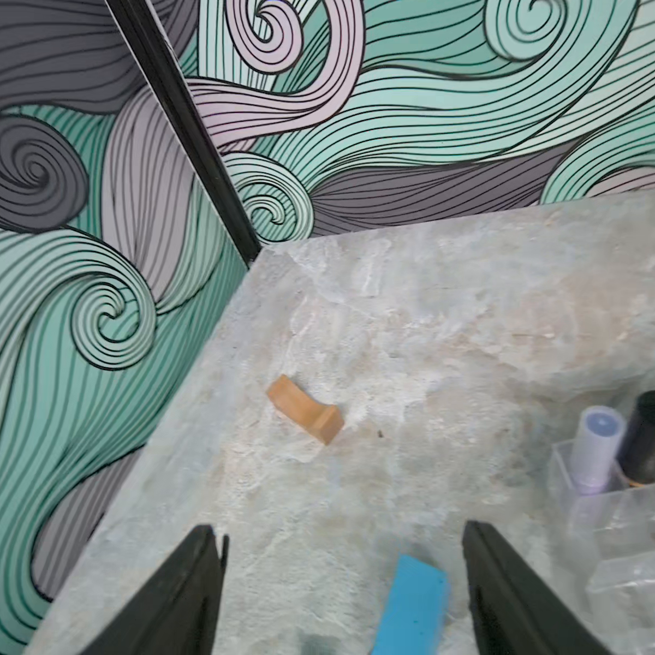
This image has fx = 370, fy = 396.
1. You're looking through the wrist camera. How would you move to aim straight at the light blue block? A rough figure will do.
40mm right, then 128mm down.
2. In this picture, how far from the camera is the pale lavender tube? A rough figure will do.
167mm.
3. How far forward of the tool tip is the light blue block, along the tool axis? A rough figure will do.
53mm.
4. Relative to the hand, does the pale lavender tube fall on the left or right?
Right.
